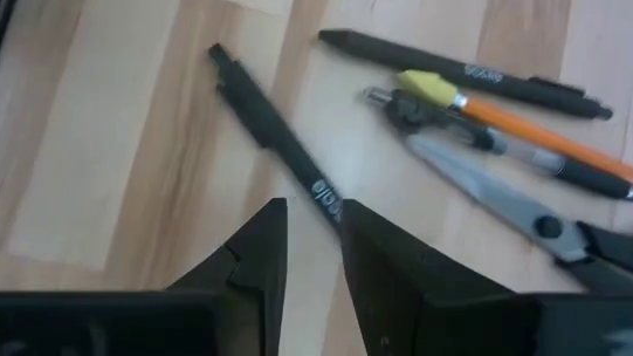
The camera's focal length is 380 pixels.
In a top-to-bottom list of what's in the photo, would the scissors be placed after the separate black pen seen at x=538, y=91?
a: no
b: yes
b: yes
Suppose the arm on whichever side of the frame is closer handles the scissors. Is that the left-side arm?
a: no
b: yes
a: no
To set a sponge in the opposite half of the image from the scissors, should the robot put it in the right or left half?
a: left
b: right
a: left
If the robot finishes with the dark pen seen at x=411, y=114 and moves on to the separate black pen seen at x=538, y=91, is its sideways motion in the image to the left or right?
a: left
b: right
b: right
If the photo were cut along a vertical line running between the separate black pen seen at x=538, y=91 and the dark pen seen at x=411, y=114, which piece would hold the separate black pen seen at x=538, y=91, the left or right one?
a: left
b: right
b: right
